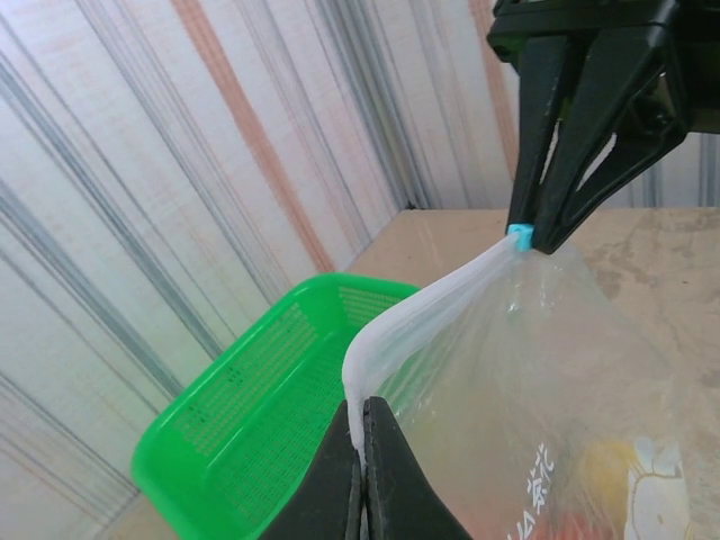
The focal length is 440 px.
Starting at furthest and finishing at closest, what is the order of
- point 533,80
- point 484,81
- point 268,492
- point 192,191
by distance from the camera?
point 484,81 > point 192,191 > point 268,492 > point 533,80

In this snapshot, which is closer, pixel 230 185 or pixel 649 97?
pixel 649 97

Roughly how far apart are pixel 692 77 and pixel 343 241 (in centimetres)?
75.9

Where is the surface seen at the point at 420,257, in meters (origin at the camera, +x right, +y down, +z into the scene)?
(0.120, -0.019, 0.813)

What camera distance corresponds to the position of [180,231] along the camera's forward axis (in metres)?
0.66

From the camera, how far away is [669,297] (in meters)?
0.53

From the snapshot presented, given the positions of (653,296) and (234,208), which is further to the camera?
(234,208)

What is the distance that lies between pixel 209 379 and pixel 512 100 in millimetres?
673

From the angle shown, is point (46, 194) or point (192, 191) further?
point (192, 191)

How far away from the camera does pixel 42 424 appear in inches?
21.40

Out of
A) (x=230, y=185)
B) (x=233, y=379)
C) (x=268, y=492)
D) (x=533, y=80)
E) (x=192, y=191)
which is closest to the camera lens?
(x=533, y=80)

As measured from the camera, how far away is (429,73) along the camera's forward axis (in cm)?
82.5

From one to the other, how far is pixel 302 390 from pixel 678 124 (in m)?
0.56

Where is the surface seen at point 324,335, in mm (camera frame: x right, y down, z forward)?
(-50, 111, 714)

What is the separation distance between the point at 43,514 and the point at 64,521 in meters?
0.03

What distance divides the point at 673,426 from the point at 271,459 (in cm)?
44.7

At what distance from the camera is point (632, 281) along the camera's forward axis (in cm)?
57.1

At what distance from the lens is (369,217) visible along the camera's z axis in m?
0.96

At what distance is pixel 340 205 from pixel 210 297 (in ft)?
1.07

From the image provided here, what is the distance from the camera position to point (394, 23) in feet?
2.64

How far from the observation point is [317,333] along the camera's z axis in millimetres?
710

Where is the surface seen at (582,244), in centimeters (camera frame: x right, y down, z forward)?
(34.8, -3.5, 66.9)

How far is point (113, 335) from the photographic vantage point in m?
0.60
